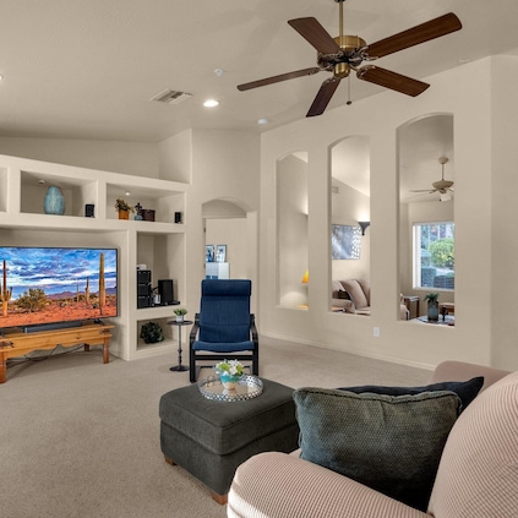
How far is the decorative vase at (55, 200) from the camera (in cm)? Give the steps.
Endpoints: (54, 185), (54, 215)
Real size ≈ 33.4 cm
Size in the image = 215 − 185 = 30 px
Focal length ≈ 420 px
Depth = focal length × real size ÷ size in the image = 420 × 33.4 ÷ 30 = 467.6 cm
